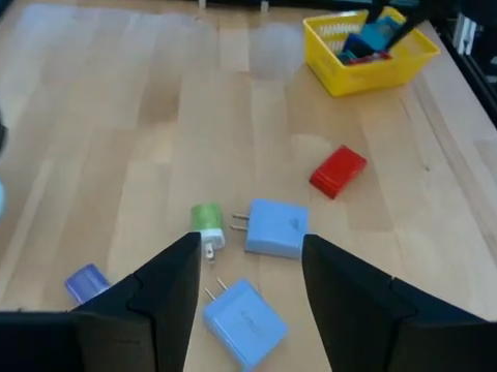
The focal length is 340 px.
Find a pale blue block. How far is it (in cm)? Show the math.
Position in the image: (242, 320)
Endpoints: (220, 296), (268, 352)
Size in pixels = √((268 - 220)² + (352 - 296)²) = 74 px
True size ≈ 5.4 cm
Distance from the camera = focal length × true size / size in pixels = 340 × 5.4 / 74 = 24.8 cm
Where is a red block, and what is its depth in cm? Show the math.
Position in the image: (344, 164)
Endpoints: (326, 160), (348, 181)
Size in pixels = √((348 - 326)² + (181 - 160)²) = 30 px
True size ≈ 3.2 cm
Distance from the camera = focal length × true size / size in pixels = 340 × 3.2 / 30 = 36.3 cm
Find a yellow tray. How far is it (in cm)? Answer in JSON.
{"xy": [380, 73], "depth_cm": 43.1}
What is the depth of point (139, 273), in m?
0.076
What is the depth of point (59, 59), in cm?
46.6
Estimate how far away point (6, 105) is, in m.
0.409
